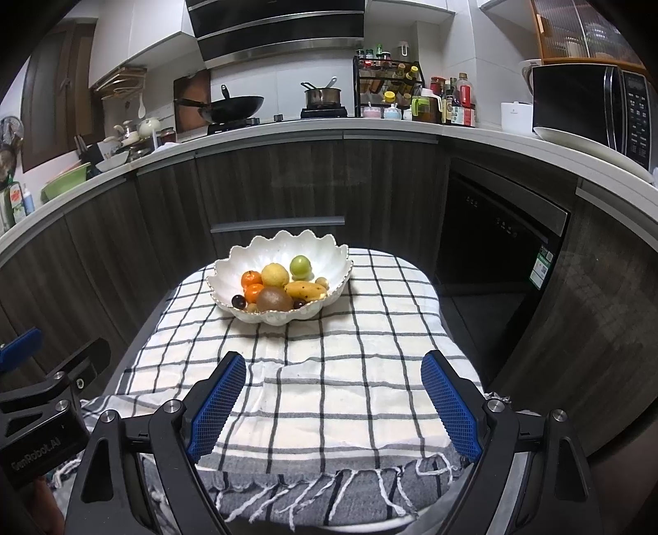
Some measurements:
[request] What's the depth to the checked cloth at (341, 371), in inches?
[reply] around 14.2 in
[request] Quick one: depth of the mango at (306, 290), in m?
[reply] around 0.451 m
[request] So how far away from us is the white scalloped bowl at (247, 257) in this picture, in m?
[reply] around 0.567 m
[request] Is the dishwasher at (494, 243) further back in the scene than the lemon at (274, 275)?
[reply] yes
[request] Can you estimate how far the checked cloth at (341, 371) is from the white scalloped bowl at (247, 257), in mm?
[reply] around 351 mm
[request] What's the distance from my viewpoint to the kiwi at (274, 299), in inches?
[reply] around 16.6 in
